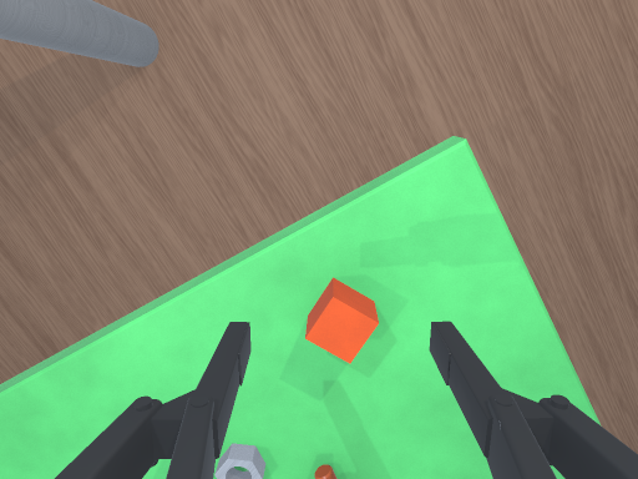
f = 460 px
Q: camera to the block at (342, 321) longer than camera to the nut at (241, 458)?
A: no
Q: From the camera's point of view, is the spot at pixel (420, 323) more than 14 cm away?
A: yes
Q: What distance is the spot at pixel (426, 262) from the camera at in cm? Leave out the unit.
A: 25.3
Q: How far is it from the block at (342, 321) over to the spot at pixel (64, 236) in cm? Leave out the unit.
A: 107.6
Q: What's the range from the camera to the spot at pixel (69, 245) in cm? Leave out the unit.
A: 111.3
Q: Give me the depth of the spot at pixel (64, 236). Measure in cm. Leave out the unit.
A: 110.7
